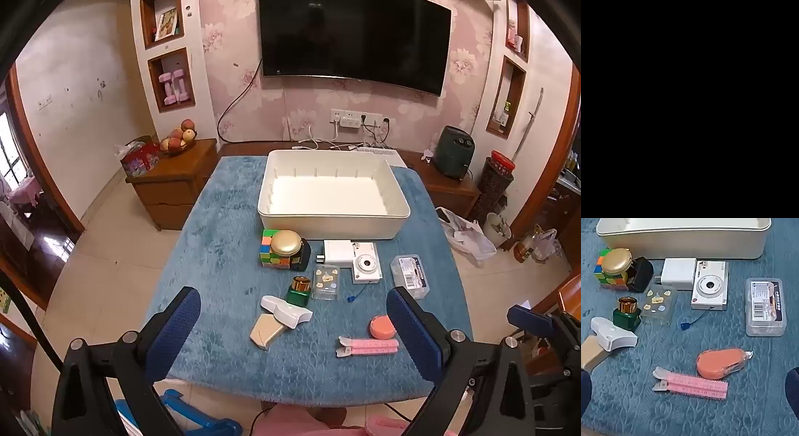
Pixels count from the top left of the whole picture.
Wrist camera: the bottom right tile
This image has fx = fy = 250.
Let's figure out how wide the white charger located at (679, 274) is.
The true width of the white charger located at (679, 274) is 2.2 in.
Between the empty white bin located at (613, 218) and the green bottle located at (627, 314), what's closest to the camera?
Between the green bottle located at (627, 314) and the empty white bin located at (613, 218), the nearer to the camera turns out to be the green bottle.
What's the depth to the orange tape dispenser located at (721, 362)?
The range from the camera to the orange tape dispenser located at (721, 362) is 12.9 in.
